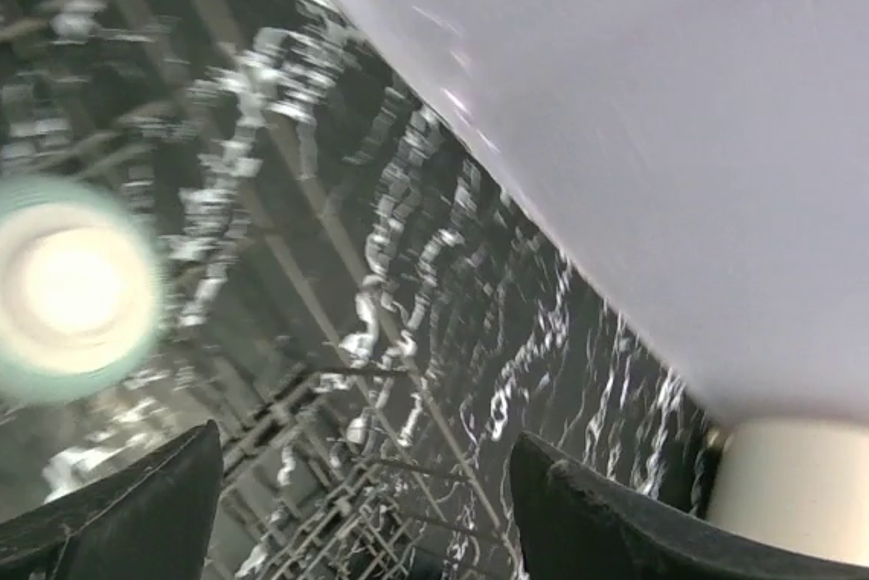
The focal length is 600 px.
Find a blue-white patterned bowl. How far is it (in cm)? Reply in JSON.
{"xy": [34, 280], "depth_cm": 23.7}
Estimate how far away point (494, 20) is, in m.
0.399
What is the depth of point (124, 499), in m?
0.096
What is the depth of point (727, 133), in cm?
41.2
